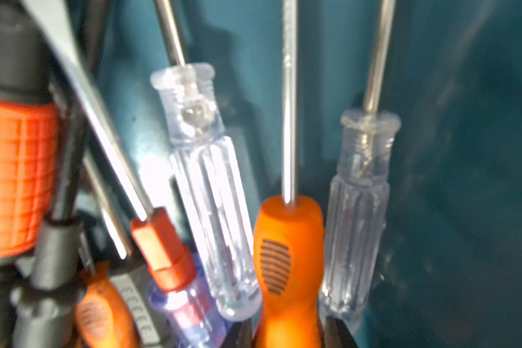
Is the screwdriver @ (348,255) sitting left or right of the fingertips?
=> right
Looking down the gripper's axis, how far ahead of the tips is the screwdriver @ (348,255)? Give it in millimetres. Leave out the unit.
=> 10
What vertical offset, in the gripper frame, lies between the screwdriver @ (348,255) and the gripper's approach axis? Give it in millimetres. Leave out the unit. Count up as positive.
=> 23
